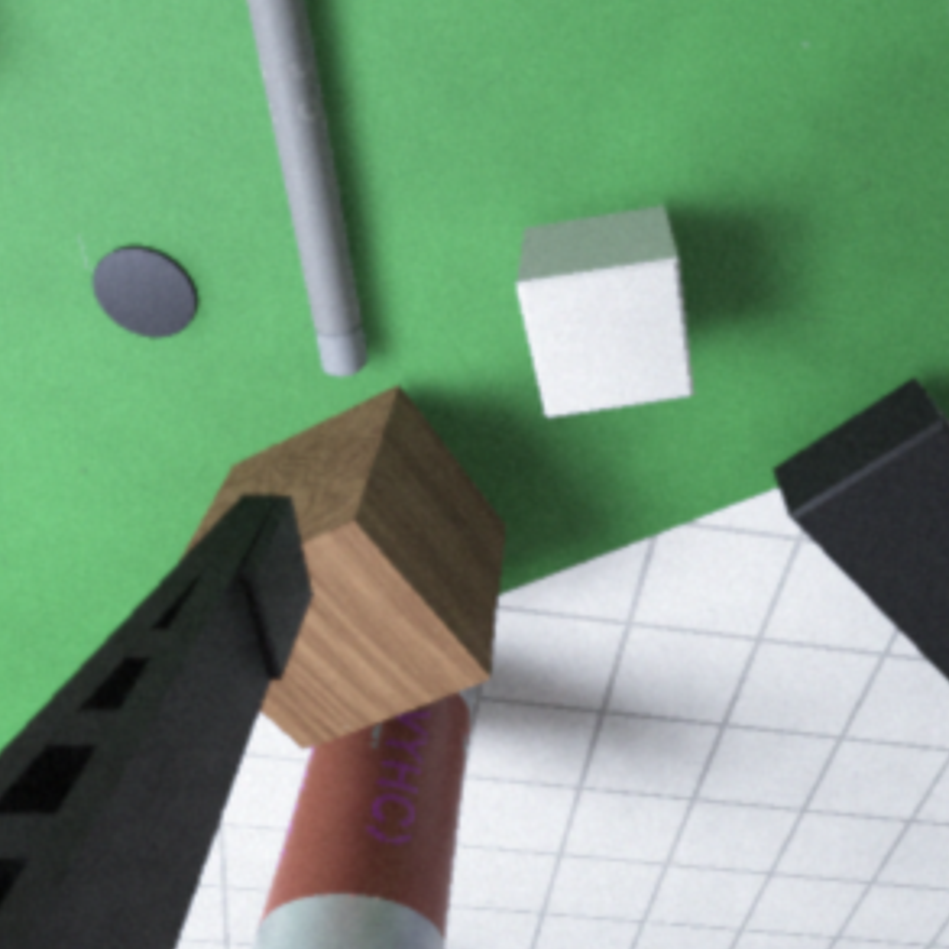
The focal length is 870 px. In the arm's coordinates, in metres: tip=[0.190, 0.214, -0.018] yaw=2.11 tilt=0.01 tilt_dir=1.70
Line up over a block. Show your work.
Block: at (604, 312)
Where the gripper would land: (613, 313)
Offset right in the picture ≈ -0.001 m
Offset up in the picture ≈ 0.000 m
Picture right, in the arm's axes = (cos(yaw), sin(yaw)) = (cos(2.11), sin(2.11)) = (-0.513, 0.858)
Picture up, in the arm's axes = (-sin(yaw), cos(yaw)) = (-0.858, -0.513)
Move = offset right · picture right + offset up · picture up = -0.001 · (-0.513, 0.858) + 0.000 · (-0.858, -0.513) = (0.001, -0.001) m
New position = tip + move = (0.190, 0.214) + (0.001, -0.001) = (0.191, 0.213) m
Distance to move = √(0.001² + (-0.001)²) = 0.001 m
Lined up before moving (within 0.02 m)? 0.001 < 0.02, so yes
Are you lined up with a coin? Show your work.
Coin: at (144, 289)
Where the gripper would land: (613, 313)
Offset right in the picture ≈ -0.103 m
Offset up in the picture ≈ -0.008 m (measured in the arm's xy plane; from this camera angle, the point appears above the landing spot)
Picture right, in the arm's axes = (cos(yaw), sin(yaw)) = (cos(2.11), sin(2.11)) = (-0.513, 0.858)
Picture up, in the arm's axes = (-sin(yaw), cos(yaw)) = (-0.858, -0.513)
Move = offset right · picture right + offset up · picture up = -0.103 · (-0.513, 0.858) + (-0.008) · (-0.858, -0.513) = (0.060, -0.084) m
New position = tip + move = (0.190, 0.214) + (0.060, -0.084) = (0.250, 0.130) m
Distance to move = √(0.060² + (-0.084)²) = 0.103 m
Lined up (within 0.02 m)? 0.103 ≥ 0.02, so no
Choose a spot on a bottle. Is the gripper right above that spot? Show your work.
Bottle: at (367, 863)
Where the gripper would land: (613, 313)
Offset right in the picture ≈ -0.054 m
Offset up in the picture ≈ -0.117 m
Picture right, in the arm's axes = (cos(yaw), sin(yaw)) = (cos(2.11), sin(2.11)) = (-0.513, 0.858)
Picture up, in the arm's axes = (-sin(yaw), cos(yaw)) = (-0.858, -0.513)
Move = offset right · picture right + offset up · picture up = -0.054 · (-0.513, 0.858) + (-0.117) · (-0.858, -0.513) = (0.128, 0.014) m
New position = tip + move = (0.190, 0.214) + (0.128, 0.014) = (0.318, 0.228) m
Distance to move = √(0.128² + 0.014²) = 0.129 m
Lined up (within 0.02 m)? 0.129 ≥ 0.02, so no
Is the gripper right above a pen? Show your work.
Pen: at (289, 72)
Where the gripper would land: (613, 313)
Offset right in the picture ≈ -0.060 m
Offset up in the picture ≈ 0.040 m
Picture right, in the arm's axes = (cos(yaw), sin(yaw)) = (cos(2.11), sin(2.11)) = (-0.513, 0.858)
Picture up, in the arm's axes = (-sin(yaw), cos(yaw)) = (-0.858, -0.513)
Move = offset right · picture right + offset up · picture up = -0.060 · (-0.513, 0.858) + 0.040 · (-0.858, -0.513) = (-0.004, -0.072) m
New position = tip + move = (0.190, 0.214) + (-0.004, -0.072) = (0.186, 0.142) m
Distance to move = √((-0.004)² + (-0.072)²) = 0.072 m
Lined up (within 0.02 m)? 0.072 ≥ 0.02, so no
